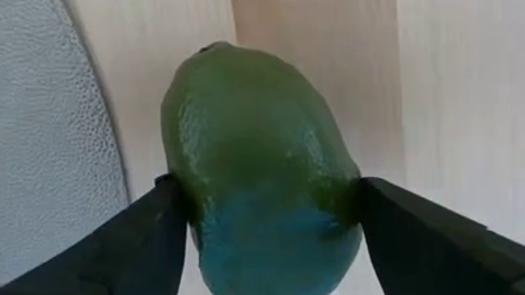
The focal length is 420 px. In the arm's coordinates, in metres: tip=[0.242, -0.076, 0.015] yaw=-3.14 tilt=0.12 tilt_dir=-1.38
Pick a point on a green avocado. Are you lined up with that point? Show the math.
Green avocado: at (261, 196)
Spot straight below the gripper: (273, 200)
Offset right in the picture ≈ -0.003 m
Offset up in the picture ≈ 0.007 m
Picture right, in the arm's axes = (cos(yaw), sin(yaw)) = (cos(-3.14), sin(-3.14)) = (-1.000, -0.002)
Picture up, in the arm's axes = (-sin(yaw), cos(yaw)) = (0.002, -1.000)
Move = offset right * picture right + offset up * picture up = -0.003 * (-1.000, -0.002) + 0.007 * (0.002, -1.000) = (0.003, -0.007) m
Target = tip + move = (0.242, -0.076) + (0.003, -0.007) = (0.245, -0.083) m
Length of the move = sqrt(0.003^2 + (-0.007)^2) = 0.008 m
Lined up (within 0.02 m)? 0.008 < 0.02, so yes
